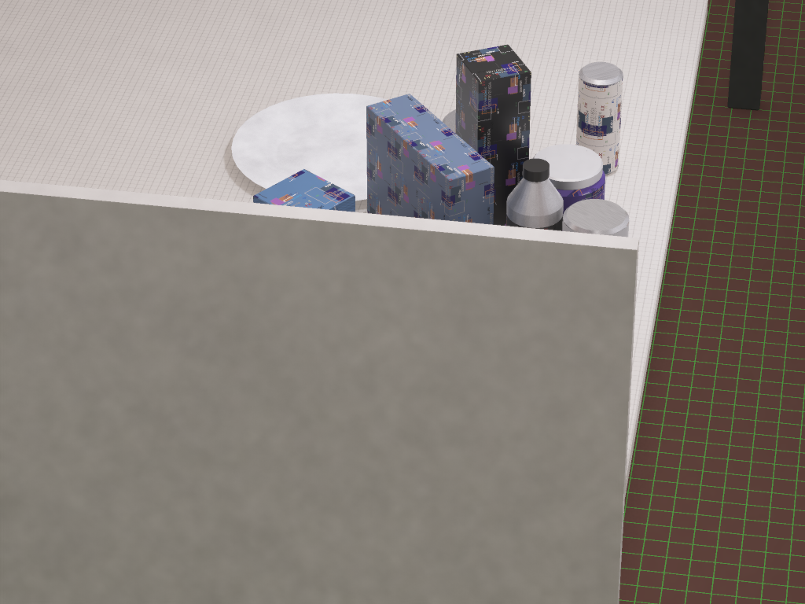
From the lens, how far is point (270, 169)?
3.341 metres

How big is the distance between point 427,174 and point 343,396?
1.657 feet

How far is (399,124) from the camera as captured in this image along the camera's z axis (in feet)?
10.314

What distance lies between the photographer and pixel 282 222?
2.548 meters

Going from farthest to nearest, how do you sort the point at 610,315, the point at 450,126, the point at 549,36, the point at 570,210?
the point at 549,36, the point at 450,126, the point at 570,210, the point at 610,315

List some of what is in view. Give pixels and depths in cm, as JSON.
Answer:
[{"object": "can", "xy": [600, 112], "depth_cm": 328.9}]

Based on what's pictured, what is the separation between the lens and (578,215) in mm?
3069

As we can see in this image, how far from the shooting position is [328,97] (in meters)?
3.478

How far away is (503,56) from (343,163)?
29.3 centimetres

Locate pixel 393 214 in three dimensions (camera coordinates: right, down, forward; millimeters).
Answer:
(-11, -102, 3199)

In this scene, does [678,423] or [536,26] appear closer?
[536,26]

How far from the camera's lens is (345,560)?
2.766m

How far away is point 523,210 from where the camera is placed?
120.98 inches

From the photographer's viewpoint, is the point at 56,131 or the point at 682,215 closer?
the point at 56,131

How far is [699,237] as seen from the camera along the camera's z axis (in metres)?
4.376

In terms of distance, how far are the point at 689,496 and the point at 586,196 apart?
802mm

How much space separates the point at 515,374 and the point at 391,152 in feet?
2.026

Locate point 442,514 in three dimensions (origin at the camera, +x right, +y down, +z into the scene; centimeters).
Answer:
(3.9, 21.0, 271.1)
